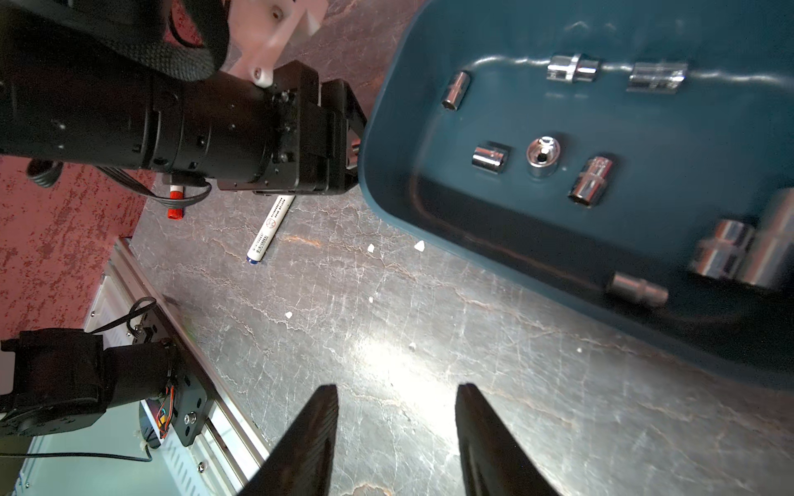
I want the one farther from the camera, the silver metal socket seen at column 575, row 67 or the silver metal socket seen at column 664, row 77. silver metal socket seen at column 575, row 67
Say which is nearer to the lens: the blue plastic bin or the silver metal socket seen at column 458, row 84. blue plastic bin
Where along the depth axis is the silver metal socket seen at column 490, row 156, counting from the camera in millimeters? 209
